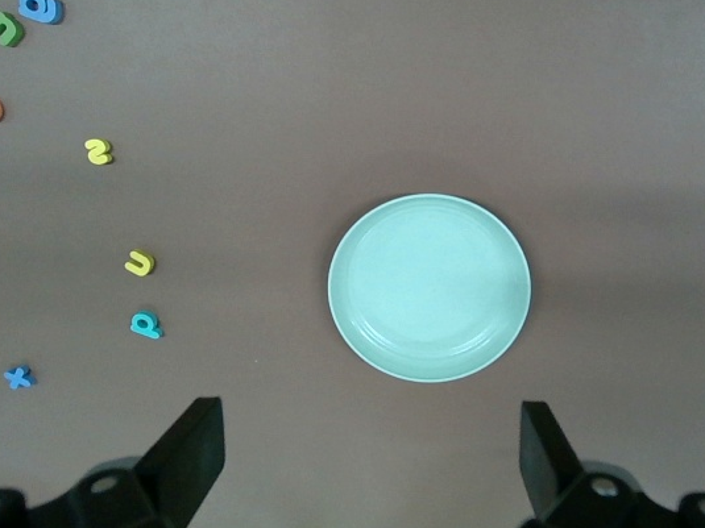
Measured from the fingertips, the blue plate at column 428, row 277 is 35 cm away.
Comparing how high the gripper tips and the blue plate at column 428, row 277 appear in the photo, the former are lower.
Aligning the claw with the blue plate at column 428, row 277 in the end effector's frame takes 3 cm right and 3 cm down.
